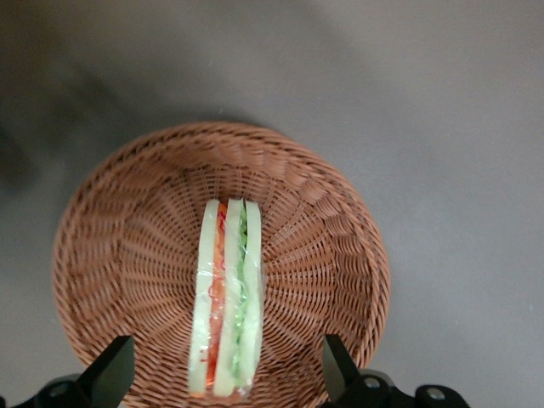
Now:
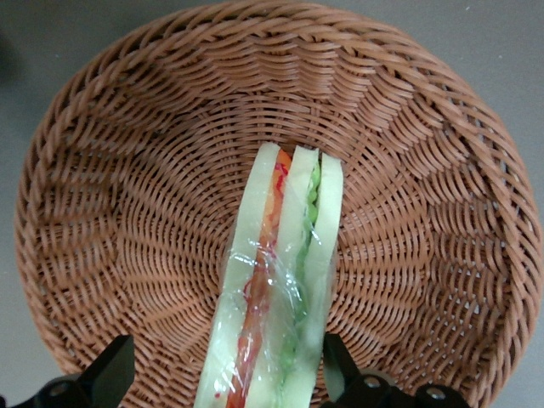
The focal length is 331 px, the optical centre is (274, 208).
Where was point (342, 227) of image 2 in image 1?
[269, 244]
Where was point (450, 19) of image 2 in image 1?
[311, 105]
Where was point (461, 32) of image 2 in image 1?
[320, 112]
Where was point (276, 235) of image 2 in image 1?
[223, 256]
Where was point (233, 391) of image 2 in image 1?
[210, 346]
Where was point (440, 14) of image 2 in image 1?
[305, 103]
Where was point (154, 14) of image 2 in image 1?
[125, 127]
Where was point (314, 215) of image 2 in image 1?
[245, 240]
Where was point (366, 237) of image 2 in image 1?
[287, 248]
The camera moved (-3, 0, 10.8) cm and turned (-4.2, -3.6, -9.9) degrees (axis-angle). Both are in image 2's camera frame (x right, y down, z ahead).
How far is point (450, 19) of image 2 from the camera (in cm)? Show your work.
In image 1: (311, 105)
Lens distortion: small
Without the rotation = (311, 105) rotated by (4.2, 3.6, 9.9) degrees = (353, 87)
Disparity in x = 353 - 450 = -97 px
Pixels from centre = 353 - 274 = 79 px
Depth = (focal length * move right - pixels from centre * move ahead) / disparity = (331 * (-3) - 79 * 10.8) / (-97) = (-993 - 853.2) / (-97) = -1846.2 / (-97) = 19.0 cm
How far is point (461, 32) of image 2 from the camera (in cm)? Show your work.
In image 1: (320, 112)
Lens distortion: small
Without the rotation = (320, 112) rotated by (4.2, 3.6, 9.9) degrees = (361, 95)
Disparity in x = 361 - 461 = -100 px
Pixels from centre = 361 - 274 = 87 px
Depth = (focal length * move right - pixels from centre * move ahead) / disparity = (331 * (-3) - 87 * 10.8) / (-100) = (-993 - 939.6) / (-100) = -1932.6 / (-100) = 19.3 cm
